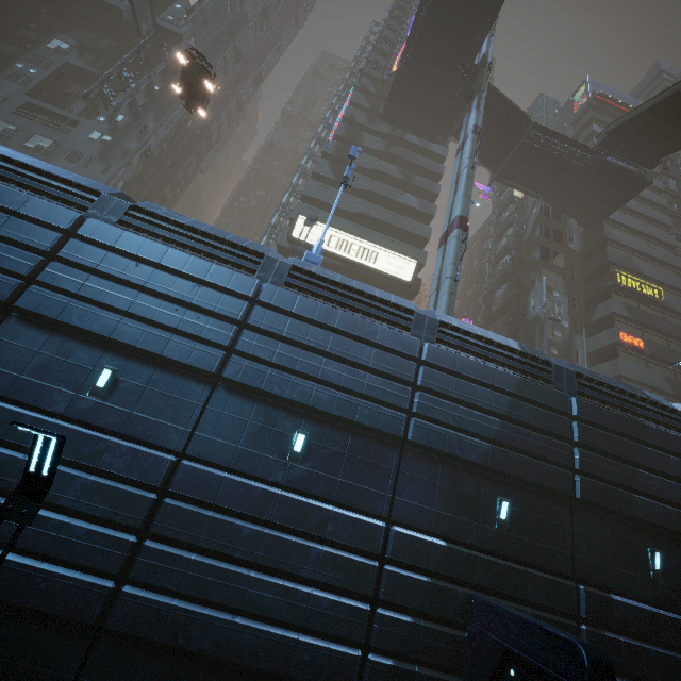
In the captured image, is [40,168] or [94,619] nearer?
[94,619]

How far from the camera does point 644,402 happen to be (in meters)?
14.1

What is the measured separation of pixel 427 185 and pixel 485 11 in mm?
12576

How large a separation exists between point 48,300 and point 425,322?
1201 cm

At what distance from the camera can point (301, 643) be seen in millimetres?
7973

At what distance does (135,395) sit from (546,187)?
38183 millimetres

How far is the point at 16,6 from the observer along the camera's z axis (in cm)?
3238

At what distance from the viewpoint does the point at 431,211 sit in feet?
105

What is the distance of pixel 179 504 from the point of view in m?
8.52

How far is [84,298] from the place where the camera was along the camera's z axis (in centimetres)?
1003

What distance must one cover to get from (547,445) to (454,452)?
3538mm

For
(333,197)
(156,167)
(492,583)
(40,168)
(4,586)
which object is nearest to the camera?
(4,586)

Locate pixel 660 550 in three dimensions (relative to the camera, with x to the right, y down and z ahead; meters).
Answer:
(10.31, 6.77, 10.98)

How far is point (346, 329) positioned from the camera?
11.6 metres

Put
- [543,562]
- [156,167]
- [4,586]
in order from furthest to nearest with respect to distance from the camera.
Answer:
[156,167]
[543,562]
[4,586]

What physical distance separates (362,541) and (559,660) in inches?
177

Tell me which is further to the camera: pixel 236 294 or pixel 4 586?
pixel 236 294

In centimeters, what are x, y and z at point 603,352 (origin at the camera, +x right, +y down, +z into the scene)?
(2268, 105, 2933)

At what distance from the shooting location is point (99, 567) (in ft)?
25.2

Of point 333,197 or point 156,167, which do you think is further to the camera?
point 156,167

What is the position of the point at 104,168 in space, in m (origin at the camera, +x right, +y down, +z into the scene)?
(-20.01, -14.59, 28.91)

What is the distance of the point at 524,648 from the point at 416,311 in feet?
32.1

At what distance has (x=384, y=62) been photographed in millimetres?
40375
